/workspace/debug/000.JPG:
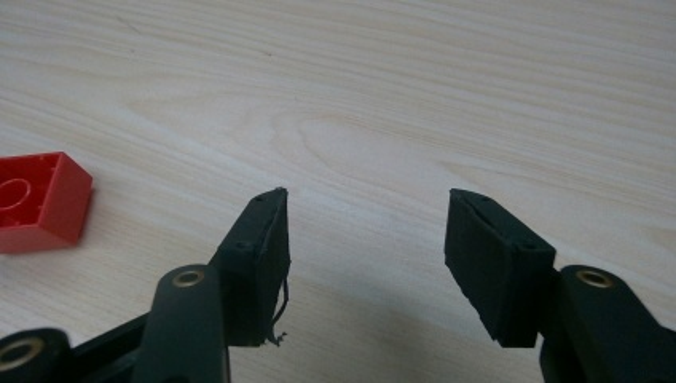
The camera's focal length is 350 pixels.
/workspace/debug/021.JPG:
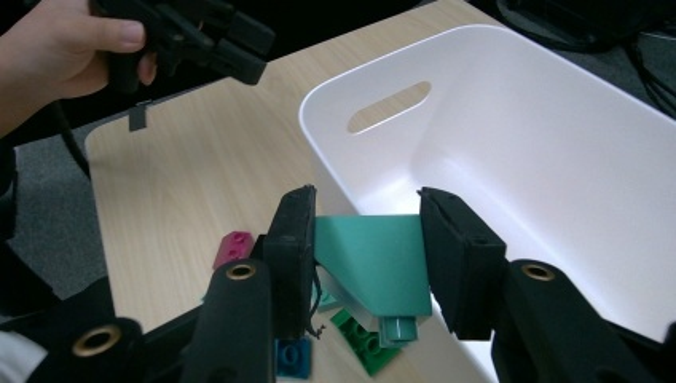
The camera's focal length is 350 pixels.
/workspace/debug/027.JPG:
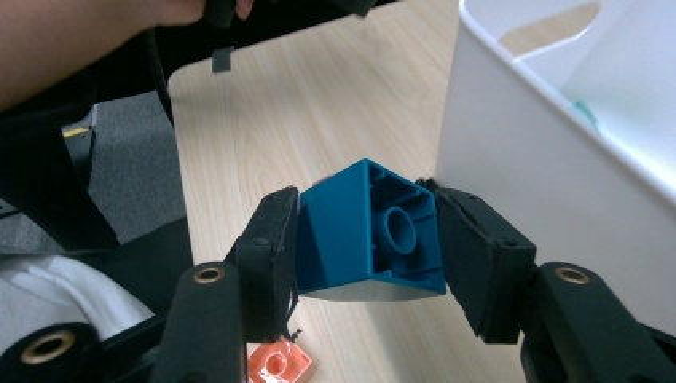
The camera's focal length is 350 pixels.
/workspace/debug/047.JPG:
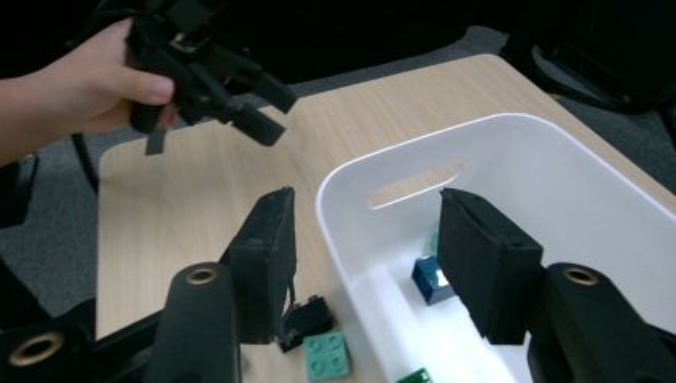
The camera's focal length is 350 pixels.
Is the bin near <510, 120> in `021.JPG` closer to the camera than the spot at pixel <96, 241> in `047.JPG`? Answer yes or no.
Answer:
Yes.
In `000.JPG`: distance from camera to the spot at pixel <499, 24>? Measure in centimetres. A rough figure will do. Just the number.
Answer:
21
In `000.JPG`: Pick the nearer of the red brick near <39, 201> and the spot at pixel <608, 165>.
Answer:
red brick near <39, 201>
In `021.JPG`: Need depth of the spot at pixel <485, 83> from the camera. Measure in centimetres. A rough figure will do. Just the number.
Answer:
29
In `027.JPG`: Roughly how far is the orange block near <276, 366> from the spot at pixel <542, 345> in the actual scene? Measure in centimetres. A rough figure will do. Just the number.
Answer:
17
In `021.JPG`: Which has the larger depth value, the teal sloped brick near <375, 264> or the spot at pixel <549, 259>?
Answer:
spot at pixel <549, 259>
